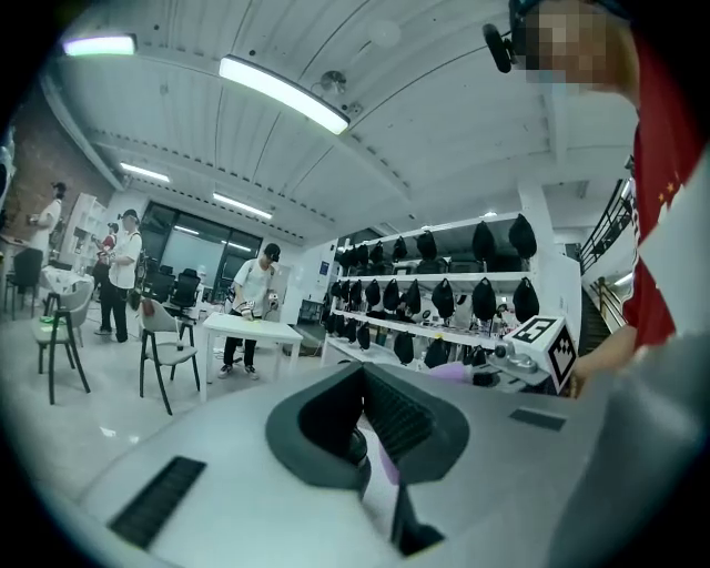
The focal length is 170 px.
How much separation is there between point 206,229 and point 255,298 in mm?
3837

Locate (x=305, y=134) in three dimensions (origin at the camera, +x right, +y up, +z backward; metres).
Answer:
(-0.620, 1.741, -1.553)

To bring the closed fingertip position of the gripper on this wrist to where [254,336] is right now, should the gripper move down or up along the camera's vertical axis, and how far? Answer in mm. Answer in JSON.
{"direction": "down", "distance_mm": 383}

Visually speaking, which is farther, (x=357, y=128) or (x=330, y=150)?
(x=330, y=150)

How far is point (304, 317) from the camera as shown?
471.9 centimetres

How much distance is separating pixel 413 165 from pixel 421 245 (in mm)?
1294

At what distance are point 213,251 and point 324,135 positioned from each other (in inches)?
168.22

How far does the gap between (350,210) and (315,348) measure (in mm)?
2796

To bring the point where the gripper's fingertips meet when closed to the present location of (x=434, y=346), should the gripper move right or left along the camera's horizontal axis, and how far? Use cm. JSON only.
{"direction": "right", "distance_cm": 49.9}

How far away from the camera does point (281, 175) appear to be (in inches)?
91.13

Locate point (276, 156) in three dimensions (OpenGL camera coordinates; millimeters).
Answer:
(-1157, 1780, -1919)

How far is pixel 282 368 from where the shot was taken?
7.095 feet

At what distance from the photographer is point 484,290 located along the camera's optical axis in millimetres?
865

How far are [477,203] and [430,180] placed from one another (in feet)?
3.379

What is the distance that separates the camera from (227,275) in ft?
12.765

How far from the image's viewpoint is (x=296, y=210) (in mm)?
3152

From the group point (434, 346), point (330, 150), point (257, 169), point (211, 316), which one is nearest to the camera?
point (434, 346)

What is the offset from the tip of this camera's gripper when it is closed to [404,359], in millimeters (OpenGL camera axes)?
(343, -543, -1072)

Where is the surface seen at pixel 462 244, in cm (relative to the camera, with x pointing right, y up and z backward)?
(99.2, 35.6, -143.2)

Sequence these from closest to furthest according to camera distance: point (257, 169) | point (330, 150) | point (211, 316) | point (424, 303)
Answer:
point (211, 316)
point (330, 150)
point (257, 169)
point (424, 303)

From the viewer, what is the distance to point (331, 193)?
269.2 centimetres

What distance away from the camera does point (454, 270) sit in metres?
1.310

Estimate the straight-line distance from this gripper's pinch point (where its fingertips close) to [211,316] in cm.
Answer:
171.6

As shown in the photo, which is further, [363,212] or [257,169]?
[363,212]

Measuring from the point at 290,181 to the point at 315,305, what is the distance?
3.491 m

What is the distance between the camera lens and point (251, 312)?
150.3cm

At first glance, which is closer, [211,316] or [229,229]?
[211,316]
